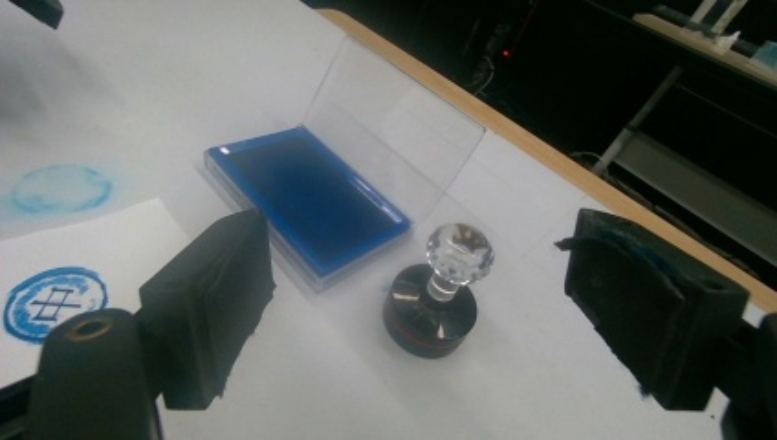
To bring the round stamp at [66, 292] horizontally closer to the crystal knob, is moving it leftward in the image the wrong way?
yes
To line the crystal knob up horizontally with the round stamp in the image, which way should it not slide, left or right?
right
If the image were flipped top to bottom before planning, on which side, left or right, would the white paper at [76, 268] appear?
left
